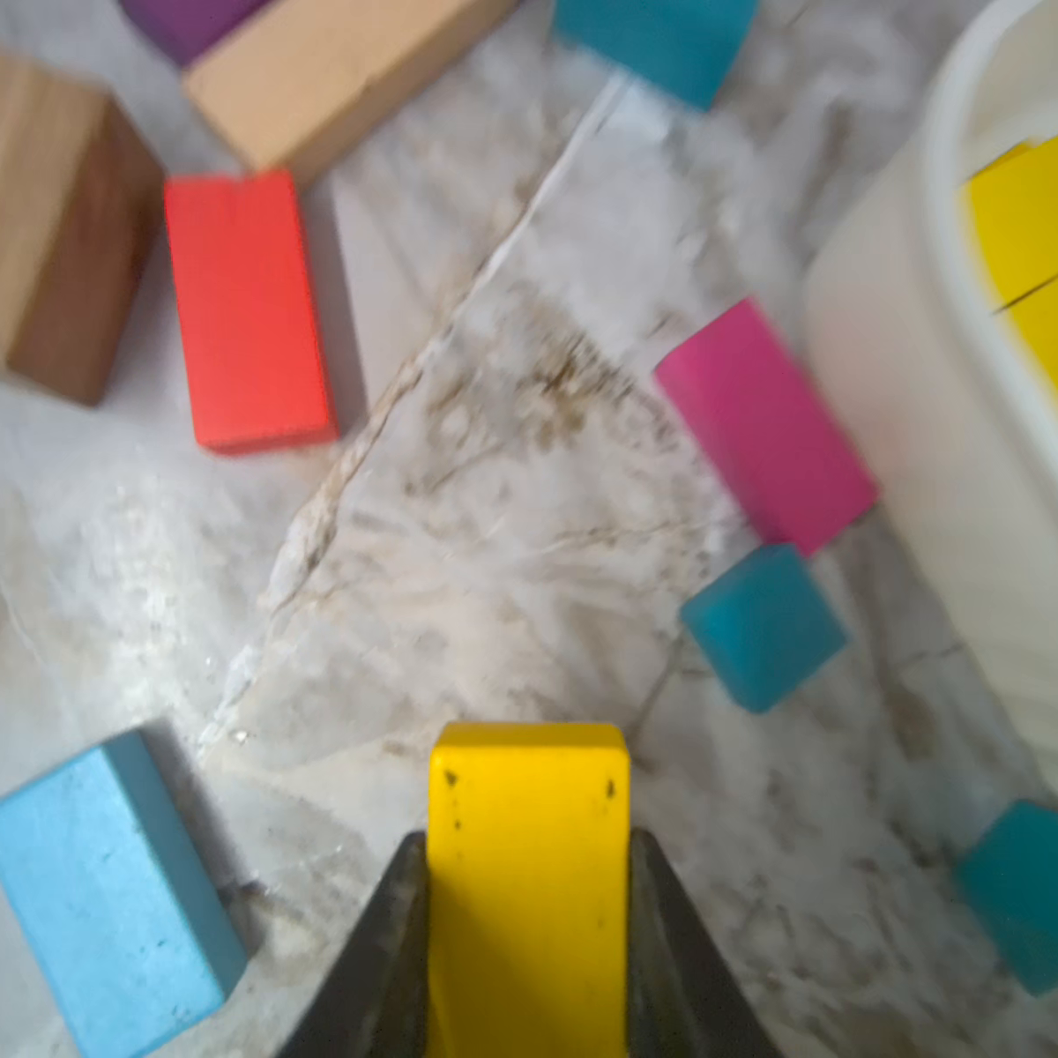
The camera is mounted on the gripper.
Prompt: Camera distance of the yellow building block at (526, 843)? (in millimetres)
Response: 82mm.

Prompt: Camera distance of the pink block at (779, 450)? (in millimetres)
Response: 150mm.

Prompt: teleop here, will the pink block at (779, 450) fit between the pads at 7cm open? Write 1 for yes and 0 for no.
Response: 1

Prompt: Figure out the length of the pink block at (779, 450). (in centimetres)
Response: 5.9cm.

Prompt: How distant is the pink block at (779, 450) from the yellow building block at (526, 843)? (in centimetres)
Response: 11.1cm.

